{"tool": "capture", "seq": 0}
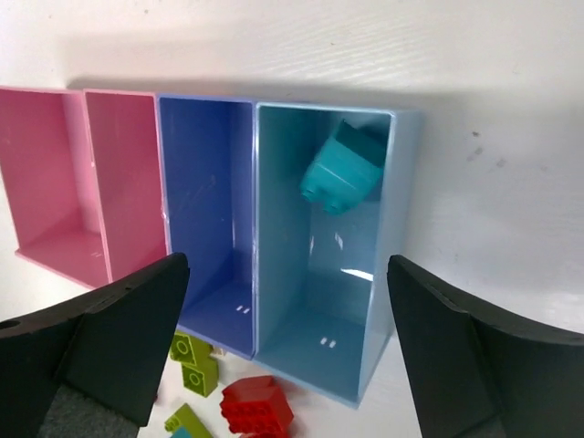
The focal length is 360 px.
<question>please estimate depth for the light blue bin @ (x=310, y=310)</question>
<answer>0.289 m</answer>
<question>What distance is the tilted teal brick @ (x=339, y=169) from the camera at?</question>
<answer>0.202 m</answer>
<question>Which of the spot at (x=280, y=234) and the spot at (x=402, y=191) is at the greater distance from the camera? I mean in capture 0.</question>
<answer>The spot at (x=280, y=234)</answer>
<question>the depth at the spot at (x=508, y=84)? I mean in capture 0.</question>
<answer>0.191 m</answer>
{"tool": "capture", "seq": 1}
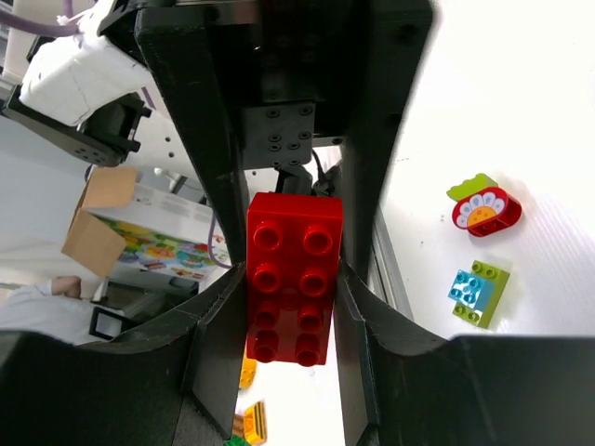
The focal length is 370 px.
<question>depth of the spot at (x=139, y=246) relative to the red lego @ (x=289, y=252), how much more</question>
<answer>0.743 m</answer>
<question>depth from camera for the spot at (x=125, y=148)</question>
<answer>0.424 m</answer>
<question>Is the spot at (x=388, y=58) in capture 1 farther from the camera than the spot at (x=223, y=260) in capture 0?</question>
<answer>No</answer>
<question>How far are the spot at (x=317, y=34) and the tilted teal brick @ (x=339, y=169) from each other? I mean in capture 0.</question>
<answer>0.098 m</answer>
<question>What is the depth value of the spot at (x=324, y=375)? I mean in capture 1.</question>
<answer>0.536 m</answer>
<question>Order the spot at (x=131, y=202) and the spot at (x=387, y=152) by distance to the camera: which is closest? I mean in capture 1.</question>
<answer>The spot at (x=387, y=152)</answer>
